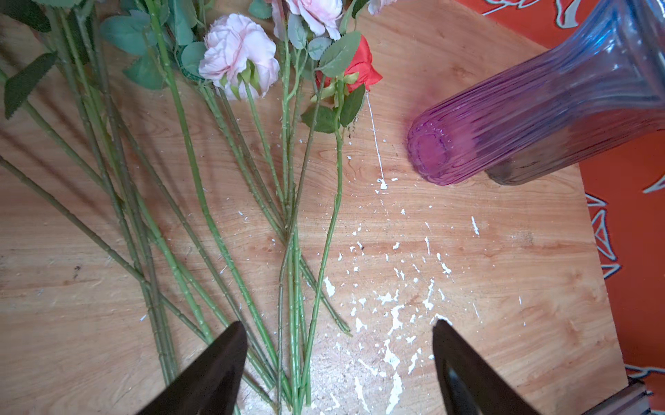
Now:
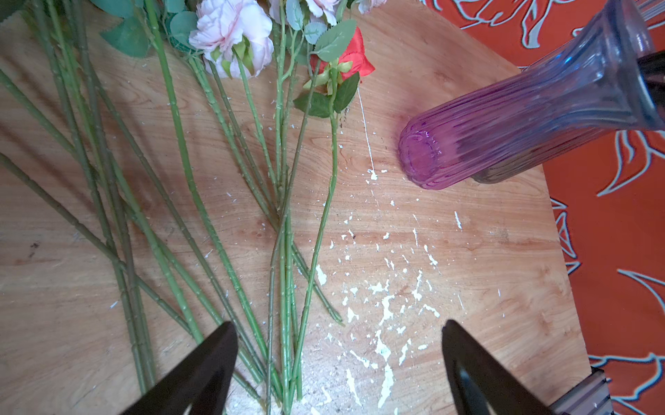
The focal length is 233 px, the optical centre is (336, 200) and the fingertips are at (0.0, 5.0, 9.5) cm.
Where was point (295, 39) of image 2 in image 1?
[299, 57]
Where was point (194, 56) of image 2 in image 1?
[204, 85]
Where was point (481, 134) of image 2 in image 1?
[497, 128]
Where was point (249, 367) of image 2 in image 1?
[261, 374]
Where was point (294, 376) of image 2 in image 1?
[303, 383]
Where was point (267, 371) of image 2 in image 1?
[278, 378]
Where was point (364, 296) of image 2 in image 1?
[373, 307]
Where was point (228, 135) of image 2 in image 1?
[238, 156]
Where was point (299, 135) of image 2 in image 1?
[306, 152]
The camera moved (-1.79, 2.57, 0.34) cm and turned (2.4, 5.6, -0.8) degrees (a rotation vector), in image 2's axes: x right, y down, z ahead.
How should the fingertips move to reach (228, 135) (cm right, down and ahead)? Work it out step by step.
Same point in image 1: (238, 156)
Lens distortion: small
Without the rotation = (238, 156) rotated by (-2.4, -5.6, 0.8) degrees = (211, 163)
Parallax in y = 163 - 135 = 28 px
Pixels from centre = 163 - 200 = -37 px
Depth = (focal length · move down - pixels from centre · move ahead) / parallax = (233 · 2.57 - (-37) · 0.34) / 28 = (598.81 - (-12.58)) / 28 = 611.39 / 28 = 21.8 cm
Right of the camera ≈ -10.2 cm
Down from the camera ≈ -5.8 cm
Offset = (right, down, depth) - fingertips = (-10.2, -5.8, 21.8) - (0.0, 5.0, 9.5) = (-10.2, -10.8, 12.3) cm
Between the fingers? no
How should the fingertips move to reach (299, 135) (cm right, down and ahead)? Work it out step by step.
Same point in image 1: (306, 152)
Lens distortion: small
Without the rotation = (306, 152) rotated by (-2.4, -5.6, 0.8) degrees = (283, 161)
Parallax in y = 161 - 135 = 26 px
Pixels from centre = 161 - 200 = -39 px
Depth = (focal length · move down - pixels from centre · move ahead) / parallax = (233 · 2.57 - (-39) · 0.34) / 26 = (598.81 - (-13.26)) / 26 = 612.07 / 26 = 23.5 cm
Right of the camera ≈ -3.7 cm
Down from the camera ≈ -6.2 cm
Offset = (right, down, depth) - fingertips = (-3.7, -6.2, 23.5) - (0.0, 5.0, 9.5) = (-3.7, -11.2, 14.0) cm
Between the fingers? no
